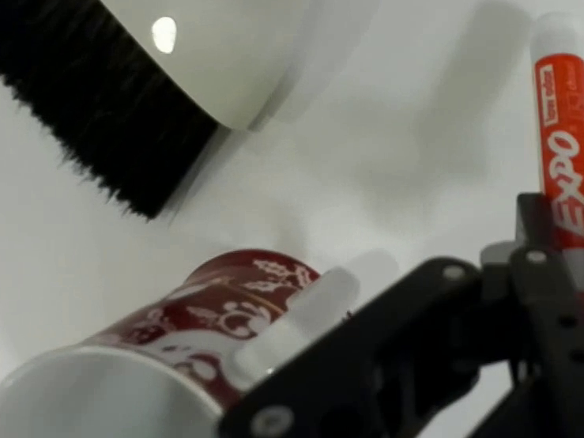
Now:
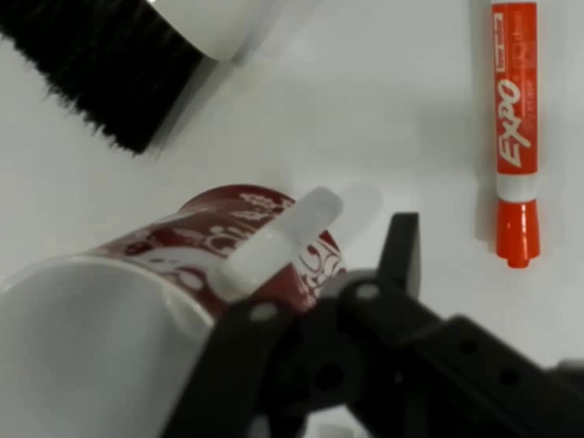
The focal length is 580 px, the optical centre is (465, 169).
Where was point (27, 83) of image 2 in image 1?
[42, 147]
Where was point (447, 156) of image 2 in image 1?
[471, 220]
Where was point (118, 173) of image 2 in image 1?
[127, 239]
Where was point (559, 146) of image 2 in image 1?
out of view
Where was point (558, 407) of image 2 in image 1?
on the gripper
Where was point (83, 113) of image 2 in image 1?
[98, 179]
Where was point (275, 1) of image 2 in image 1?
[294, 64]
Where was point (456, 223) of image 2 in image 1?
hidden
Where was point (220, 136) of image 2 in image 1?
[236, 200]
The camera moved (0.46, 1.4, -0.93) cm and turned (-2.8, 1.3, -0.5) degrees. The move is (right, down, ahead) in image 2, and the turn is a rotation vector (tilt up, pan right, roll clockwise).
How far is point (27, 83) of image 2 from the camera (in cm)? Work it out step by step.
In image 1: (42, 147)
Lens distortion: small
With the camera's turn undone = (42, 147) rotated by (2.8, -1.3, 0.5) degrees = (20, 114)
Disparity in y = 114 − 83 = 31 px
Pixels from centre = 114 − 169 = -55 px
Depth = (focal length × move down − pixels from centre × move ahead) ÷ disparity = (580 × 1.4 − (-55) × (-0.93)) ÷ 31 = (812 − 51.15) ÷ 31 = 760.85 ÷ 31 = 24.5 cm
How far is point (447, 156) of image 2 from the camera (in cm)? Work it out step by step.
In image 1: (471, 220)
Lens distortion: small
With the camera's turn undone = (471, 220) rotated by (2.8, -1.3, 0.5) degrees = (458, 192)
Disparity in y = 192 − 156 = 36 px
Pixels from centre = 192 − 169 = 23 px
Depth = (focal length × move down − pixels from centre × move ahead) ÷ disparity = (580 × 1.4 − 23 × (-0.93)) ÷ 36 = (812 − (-21.39)) ÷ 36 = 833.39 ÷ 36 = 23.1 cm
